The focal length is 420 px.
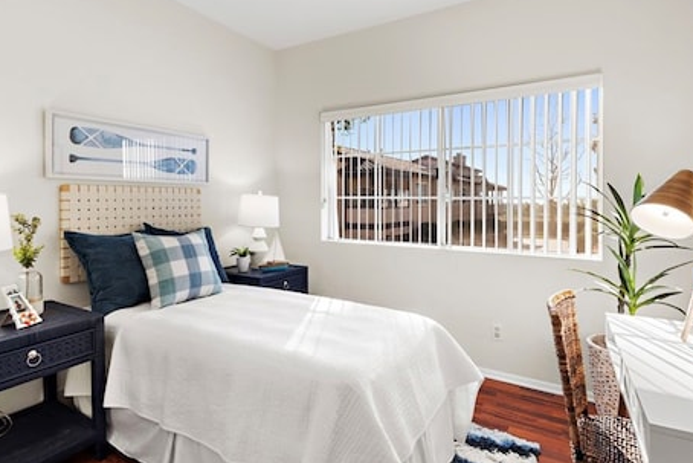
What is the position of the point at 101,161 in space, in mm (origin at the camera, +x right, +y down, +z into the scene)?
(-1557, -447, 2556)

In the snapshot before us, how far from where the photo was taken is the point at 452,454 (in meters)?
2.12

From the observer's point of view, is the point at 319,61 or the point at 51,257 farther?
the point at 319,61

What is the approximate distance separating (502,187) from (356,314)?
1599mm

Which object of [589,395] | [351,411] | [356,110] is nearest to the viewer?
[351,411]

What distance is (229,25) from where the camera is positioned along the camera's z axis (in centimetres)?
342

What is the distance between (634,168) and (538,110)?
2.27ft

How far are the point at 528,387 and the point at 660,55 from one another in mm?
2229

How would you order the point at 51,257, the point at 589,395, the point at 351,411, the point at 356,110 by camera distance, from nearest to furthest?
1. the point at 351,411
2. the point at 51,257
3. the point at 589,395
4. the point at 356,110

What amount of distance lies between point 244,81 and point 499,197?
2.38 meters

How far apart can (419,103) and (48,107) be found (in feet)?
8.32

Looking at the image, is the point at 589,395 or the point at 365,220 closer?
the point at 589,395

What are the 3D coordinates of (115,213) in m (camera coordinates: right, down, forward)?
(-1.50, -0.12, 2.64)

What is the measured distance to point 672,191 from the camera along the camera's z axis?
51.6 inches

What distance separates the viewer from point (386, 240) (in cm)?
368

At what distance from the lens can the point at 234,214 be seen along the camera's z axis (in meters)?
3.62

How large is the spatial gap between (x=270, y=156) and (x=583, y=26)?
2681 millimetres

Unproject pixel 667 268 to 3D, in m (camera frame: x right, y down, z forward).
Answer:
(1.88, 0.21, 2.61)

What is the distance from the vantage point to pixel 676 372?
1.30 m

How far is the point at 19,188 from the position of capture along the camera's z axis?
7.15ft

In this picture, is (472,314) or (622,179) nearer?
(622,179)

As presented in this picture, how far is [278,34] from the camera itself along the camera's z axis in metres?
3.62

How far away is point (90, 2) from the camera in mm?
2453
